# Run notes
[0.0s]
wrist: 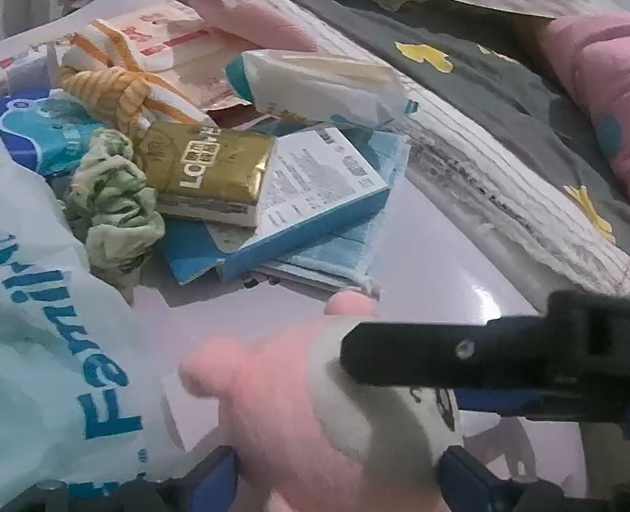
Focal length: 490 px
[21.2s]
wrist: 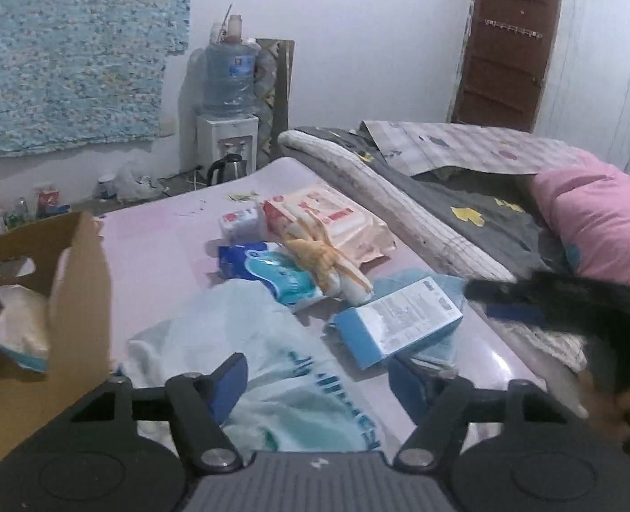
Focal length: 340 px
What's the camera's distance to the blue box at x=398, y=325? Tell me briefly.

34.2 cm.

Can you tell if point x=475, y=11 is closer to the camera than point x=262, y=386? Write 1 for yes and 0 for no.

0

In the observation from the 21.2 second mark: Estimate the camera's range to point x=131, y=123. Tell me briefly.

Roughly 145.5 cm.

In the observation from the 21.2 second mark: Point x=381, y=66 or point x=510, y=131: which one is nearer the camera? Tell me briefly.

Point x=510, y=131 is the nearer one.

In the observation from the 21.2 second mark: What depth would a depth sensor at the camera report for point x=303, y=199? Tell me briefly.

Close to 49.9 cm.

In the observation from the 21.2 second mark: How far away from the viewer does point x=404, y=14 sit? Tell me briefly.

Roughly 183.0 cm.

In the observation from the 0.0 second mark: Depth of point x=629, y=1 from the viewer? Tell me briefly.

It's about 174.9 cm away.

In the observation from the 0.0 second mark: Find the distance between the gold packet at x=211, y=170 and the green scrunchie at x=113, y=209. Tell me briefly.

Around 5.5 cm, point to point.

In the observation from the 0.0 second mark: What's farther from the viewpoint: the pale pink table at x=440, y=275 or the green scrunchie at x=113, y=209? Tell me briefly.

The pale pink table is the farther one.

